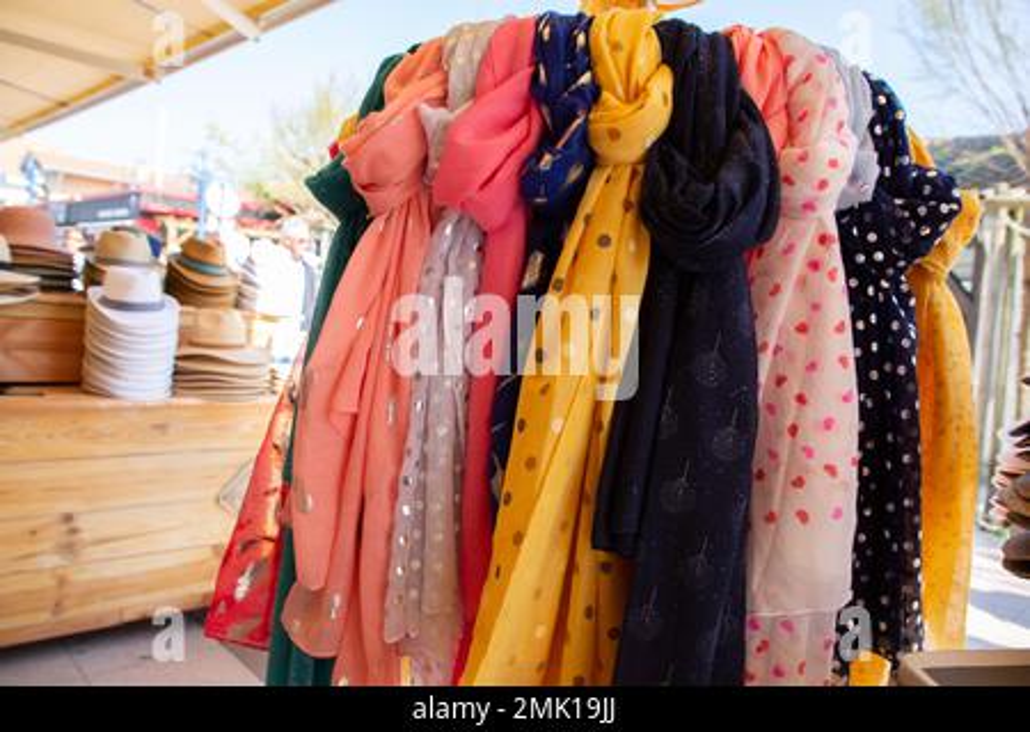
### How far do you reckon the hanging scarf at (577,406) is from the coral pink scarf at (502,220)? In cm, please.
26.5

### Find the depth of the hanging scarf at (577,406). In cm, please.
89.4

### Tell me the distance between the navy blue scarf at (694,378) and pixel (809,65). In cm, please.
42.7

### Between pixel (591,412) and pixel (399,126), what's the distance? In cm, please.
45.6

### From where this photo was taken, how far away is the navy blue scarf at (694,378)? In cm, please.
86.3

